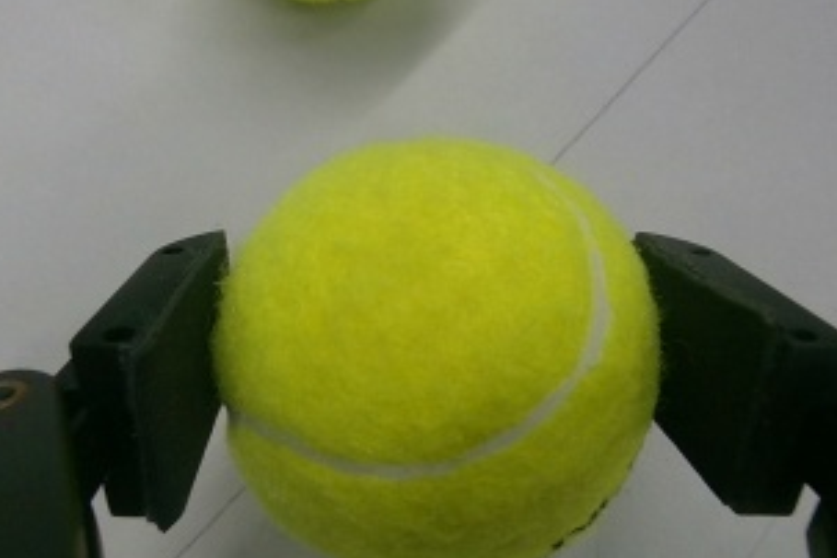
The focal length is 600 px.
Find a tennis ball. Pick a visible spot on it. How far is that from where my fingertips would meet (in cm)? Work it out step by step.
Where the fingertips would meet: pixel (415, 300), depth ≈ 10.8 cm
Tennis ball: pixel (435, 330), depth ≈ 7.6 cm
Forward = object depth − fingertip depth = 7.6 − 10.8 = -3.2 cm
Right of the fingertips ≈ 0.1 cm
Down from the fingertips ≈ 0.5 cm
Straight-line distance = √(forward² + right² + down²) = √((-3.2)² + 0.1² + 0.5²) = 3.2 cm
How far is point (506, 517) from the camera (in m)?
0.077
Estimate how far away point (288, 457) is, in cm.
8.2
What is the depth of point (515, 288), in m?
0.077
